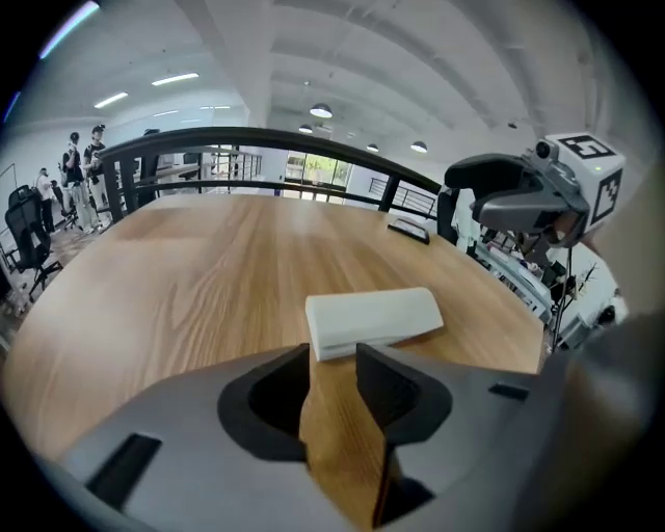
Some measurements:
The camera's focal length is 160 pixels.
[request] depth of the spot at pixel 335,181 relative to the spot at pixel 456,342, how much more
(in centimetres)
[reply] 577.5
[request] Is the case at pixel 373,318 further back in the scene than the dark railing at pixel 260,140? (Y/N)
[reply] N.
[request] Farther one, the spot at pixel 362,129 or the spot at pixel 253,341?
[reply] spot at pixel 362,129
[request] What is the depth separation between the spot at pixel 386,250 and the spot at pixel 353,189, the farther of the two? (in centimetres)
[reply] 589.3
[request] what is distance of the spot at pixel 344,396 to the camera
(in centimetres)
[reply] 10.4
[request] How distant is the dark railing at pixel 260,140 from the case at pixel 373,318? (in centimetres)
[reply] 74.3
